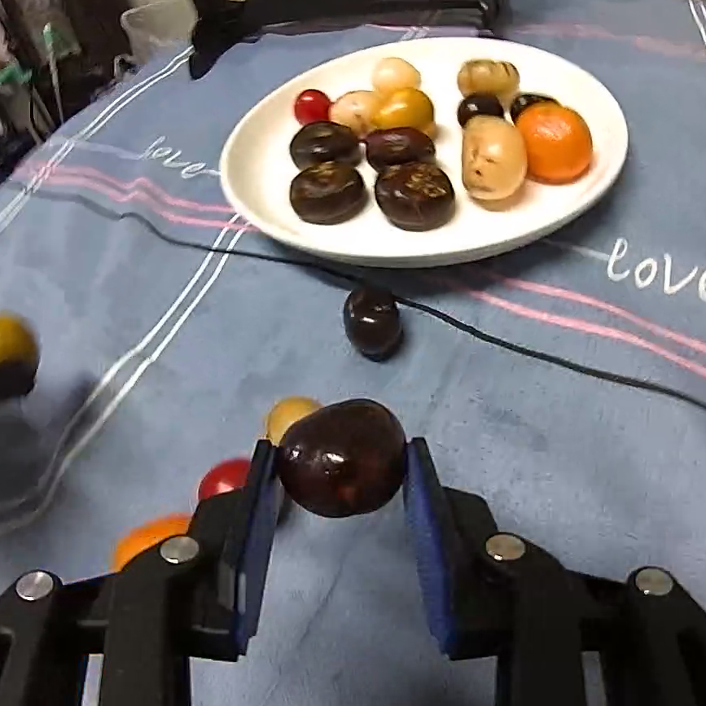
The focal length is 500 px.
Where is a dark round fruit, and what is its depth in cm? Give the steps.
Position in the image: (344, 455)
Edges: (329, 406), (356, 515)
Size in the image = √((356 − 329)² + (515 − 406)²) = 112 px
True size ≈ 2.7 cm
Depth = focal length × true size ÷ size in the image = 500 × 2.7 ÷ 112 = 12.1 cm
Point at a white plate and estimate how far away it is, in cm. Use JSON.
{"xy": [258, 168], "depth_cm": 32.0}
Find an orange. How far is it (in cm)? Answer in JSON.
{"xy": [556, 135], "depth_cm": 24.0}
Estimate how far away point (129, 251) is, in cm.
32.2
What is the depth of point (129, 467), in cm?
22.0
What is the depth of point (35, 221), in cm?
39.3
